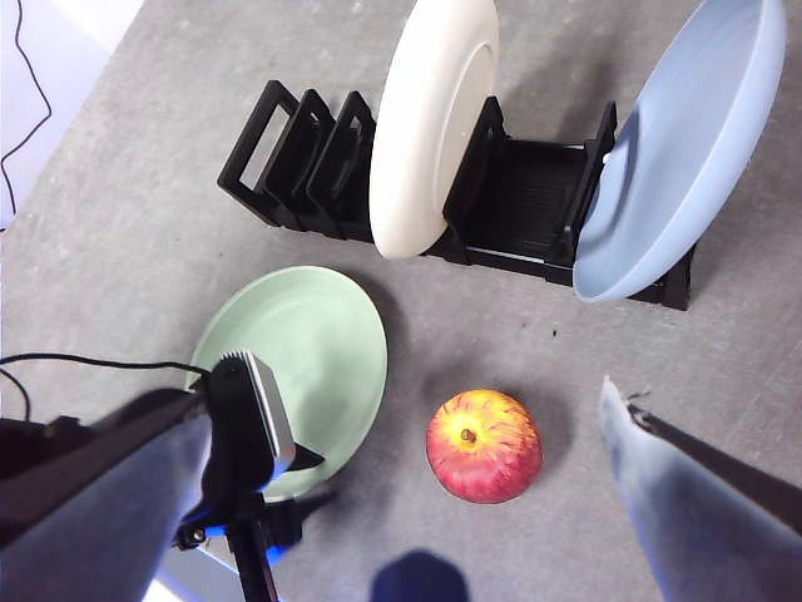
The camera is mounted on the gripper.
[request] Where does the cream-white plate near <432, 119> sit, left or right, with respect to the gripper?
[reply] right
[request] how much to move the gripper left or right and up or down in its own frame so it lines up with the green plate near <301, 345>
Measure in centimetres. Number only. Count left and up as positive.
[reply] [9.8, -15.2]
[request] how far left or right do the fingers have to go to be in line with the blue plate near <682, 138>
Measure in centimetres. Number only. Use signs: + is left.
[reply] -17.5
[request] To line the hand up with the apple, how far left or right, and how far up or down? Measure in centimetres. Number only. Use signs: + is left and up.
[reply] [-4.6, -13.7]
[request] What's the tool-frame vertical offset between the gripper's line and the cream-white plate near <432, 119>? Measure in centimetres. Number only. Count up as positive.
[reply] 5.1
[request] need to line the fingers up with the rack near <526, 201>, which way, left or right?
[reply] right
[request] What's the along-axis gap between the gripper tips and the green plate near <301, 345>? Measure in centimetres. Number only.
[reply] 34.6
